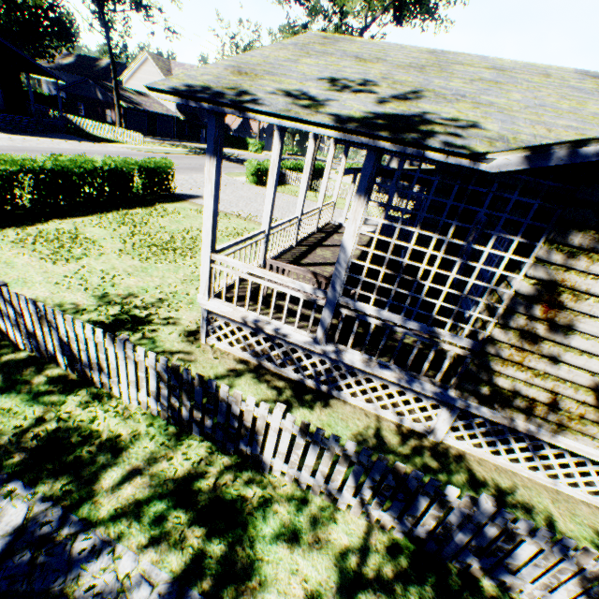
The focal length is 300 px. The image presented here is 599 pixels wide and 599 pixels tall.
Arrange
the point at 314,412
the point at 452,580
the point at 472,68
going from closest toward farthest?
1. the point at 452,580
2. the point at 314,412
3. the point at 472,68

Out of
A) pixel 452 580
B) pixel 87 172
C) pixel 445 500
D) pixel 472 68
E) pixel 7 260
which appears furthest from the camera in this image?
pixel 87 172

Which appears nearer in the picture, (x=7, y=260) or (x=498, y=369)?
(x=498, y=369)

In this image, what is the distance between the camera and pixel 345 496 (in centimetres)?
393

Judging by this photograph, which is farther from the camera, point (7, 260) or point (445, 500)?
point (7, 260)

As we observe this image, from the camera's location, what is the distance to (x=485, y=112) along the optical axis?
418cm

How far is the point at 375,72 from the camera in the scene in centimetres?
538

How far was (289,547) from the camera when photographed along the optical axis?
3605 millimetres

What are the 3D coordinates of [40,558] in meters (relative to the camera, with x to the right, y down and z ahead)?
(-2.68, 2.68, 3.10)

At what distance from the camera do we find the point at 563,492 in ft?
16.5

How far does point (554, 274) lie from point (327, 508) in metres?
4.30

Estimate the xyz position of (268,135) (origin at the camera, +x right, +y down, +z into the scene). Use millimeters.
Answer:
(-8310, -43532, 79375)

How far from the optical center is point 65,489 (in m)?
3.64

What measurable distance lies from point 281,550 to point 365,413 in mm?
2734

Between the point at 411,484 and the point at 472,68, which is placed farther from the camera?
the point at 472,68

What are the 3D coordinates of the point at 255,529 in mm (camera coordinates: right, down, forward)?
(-550, 2841, 3703)

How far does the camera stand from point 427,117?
154 inches

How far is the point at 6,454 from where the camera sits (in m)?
3.88

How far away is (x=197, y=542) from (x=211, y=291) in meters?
3.94

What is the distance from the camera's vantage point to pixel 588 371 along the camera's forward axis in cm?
415

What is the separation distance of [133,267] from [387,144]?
811 cm

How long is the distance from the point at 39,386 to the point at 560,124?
8.62m

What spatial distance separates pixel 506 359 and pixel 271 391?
3925mm
